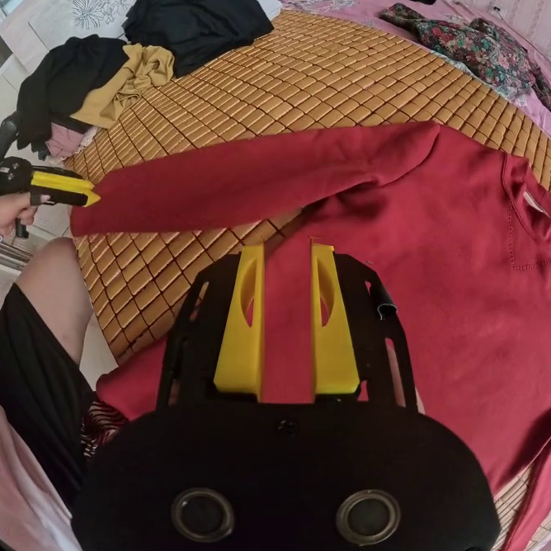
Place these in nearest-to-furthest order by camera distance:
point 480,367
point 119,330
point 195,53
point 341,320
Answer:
point 341,320 → point 480,367 → point 119,330 → point 195,53

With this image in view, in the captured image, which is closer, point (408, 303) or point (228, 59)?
point (408, 303)

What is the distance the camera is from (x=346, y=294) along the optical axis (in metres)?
0.086

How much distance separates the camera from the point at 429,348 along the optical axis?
194mm

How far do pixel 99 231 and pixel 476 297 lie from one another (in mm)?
510

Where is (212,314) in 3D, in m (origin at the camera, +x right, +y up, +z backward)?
(-0.023, -0.014, -0.082)

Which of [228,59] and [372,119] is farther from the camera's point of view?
[228,59]

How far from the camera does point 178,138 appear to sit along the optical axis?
1.028ft

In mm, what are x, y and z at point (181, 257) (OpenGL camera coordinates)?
(-113, 19, -263)

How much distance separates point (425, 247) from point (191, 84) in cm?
51.9

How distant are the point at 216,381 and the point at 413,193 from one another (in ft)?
0.860

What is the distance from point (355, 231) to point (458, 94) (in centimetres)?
36.8

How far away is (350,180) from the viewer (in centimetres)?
22.8

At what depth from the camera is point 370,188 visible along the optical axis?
8.90 inches

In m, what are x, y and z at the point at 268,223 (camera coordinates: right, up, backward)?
(-0.008, 0.058, -0.253)

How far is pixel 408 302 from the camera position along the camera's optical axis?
20.7 cm

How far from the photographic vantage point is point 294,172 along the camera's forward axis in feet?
0.830

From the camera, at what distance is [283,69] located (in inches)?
12.35

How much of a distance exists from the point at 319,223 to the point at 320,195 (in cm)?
3.3

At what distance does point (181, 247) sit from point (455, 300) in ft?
1.037

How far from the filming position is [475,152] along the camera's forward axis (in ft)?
0.680

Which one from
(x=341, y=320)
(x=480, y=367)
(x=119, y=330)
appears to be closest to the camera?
(x=341, y=320)

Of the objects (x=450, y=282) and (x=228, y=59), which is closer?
(x=450, y=282)
